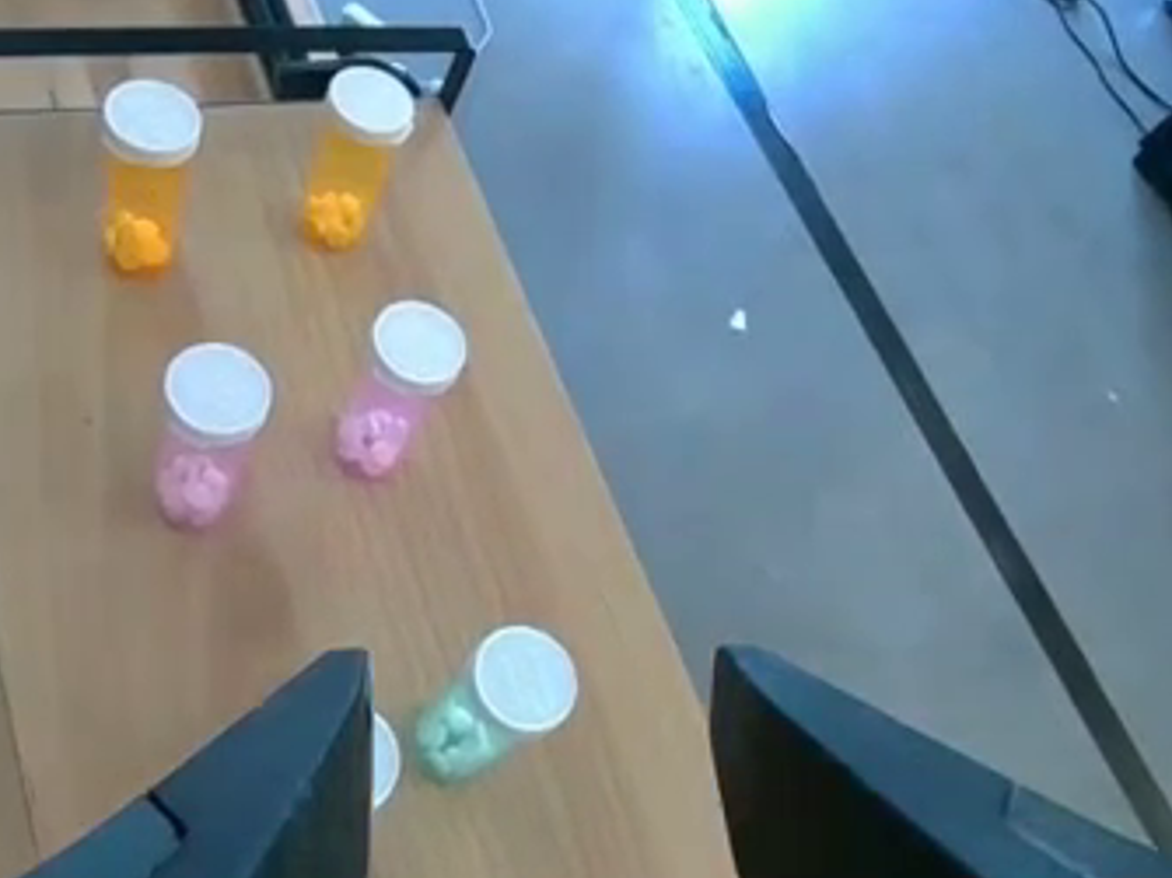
Moving the translucent pink bottle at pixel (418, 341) toward the cap at pixel (215, 376): is that a move to the left or to the right in this view?
Answer: left
Looking at this image, is the cap at pixel (215, 376) too wide for a gripper whose fingers open to 0.04 meters? True or false?
Answer: false
